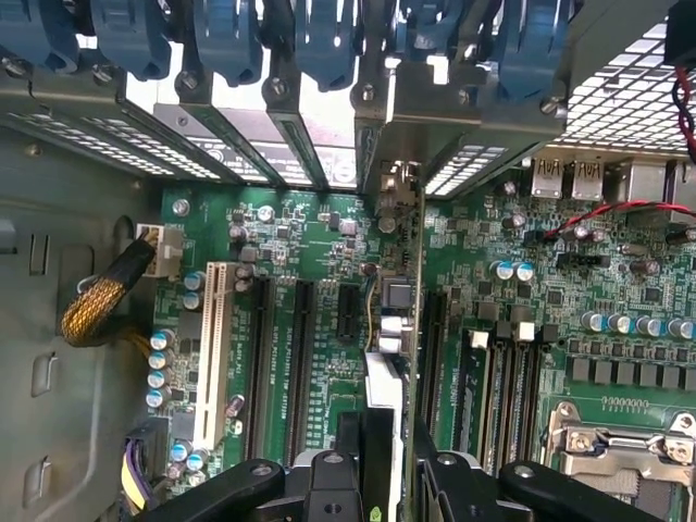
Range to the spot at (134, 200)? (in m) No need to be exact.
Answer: 0.20
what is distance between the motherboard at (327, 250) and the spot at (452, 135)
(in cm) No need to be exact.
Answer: 11
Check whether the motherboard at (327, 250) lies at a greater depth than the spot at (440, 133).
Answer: Yes.
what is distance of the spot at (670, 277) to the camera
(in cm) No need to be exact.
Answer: 20
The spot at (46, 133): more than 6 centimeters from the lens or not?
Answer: Yes.
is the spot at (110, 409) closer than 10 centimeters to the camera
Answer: No.
